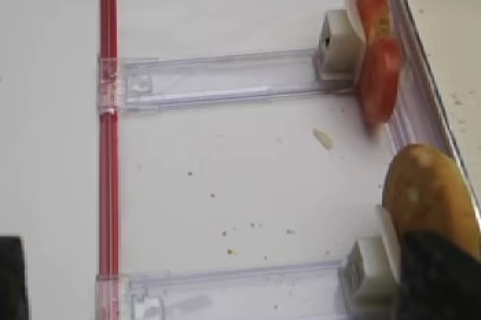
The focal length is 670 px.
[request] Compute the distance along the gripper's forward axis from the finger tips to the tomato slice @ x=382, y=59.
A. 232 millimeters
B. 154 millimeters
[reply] A
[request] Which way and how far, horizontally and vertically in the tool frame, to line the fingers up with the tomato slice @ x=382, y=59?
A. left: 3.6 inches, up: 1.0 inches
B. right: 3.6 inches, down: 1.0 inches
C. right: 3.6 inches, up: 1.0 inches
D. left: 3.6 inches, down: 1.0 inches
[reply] B
